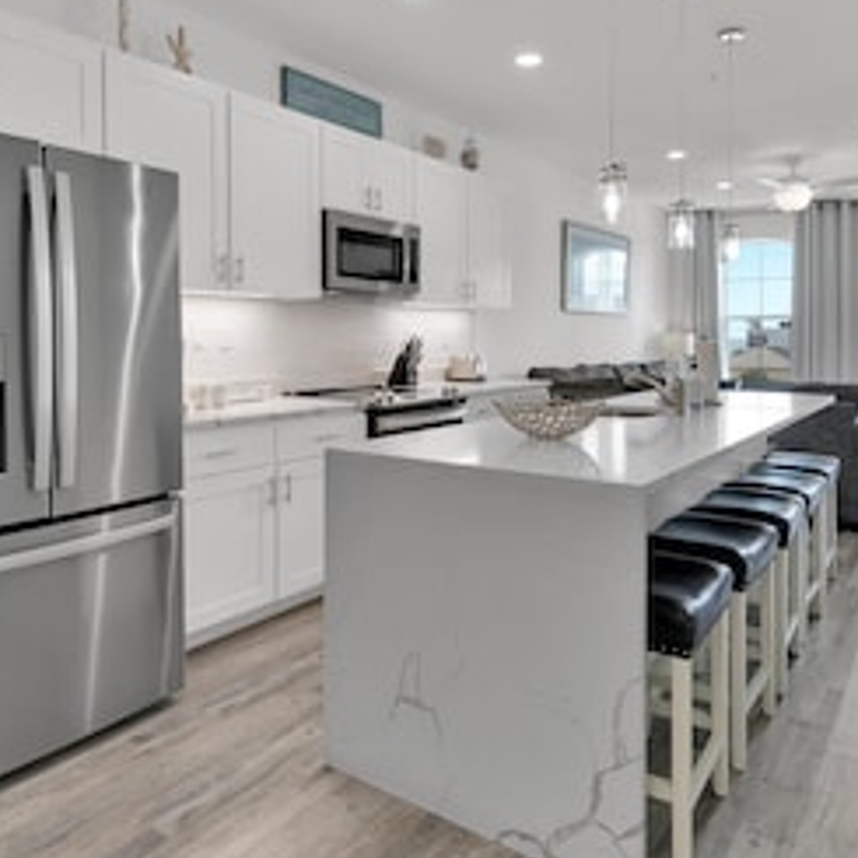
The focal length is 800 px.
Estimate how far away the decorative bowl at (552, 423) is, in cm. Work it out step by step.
Endpoints: (497, 415), (598, 415)
Real span: about 28.7 cm
Apparent span = 598 - 497 = 101 px
Depth = focal length * real span / apparent span = 800 * 28.7 / 101 = 227.3 cm
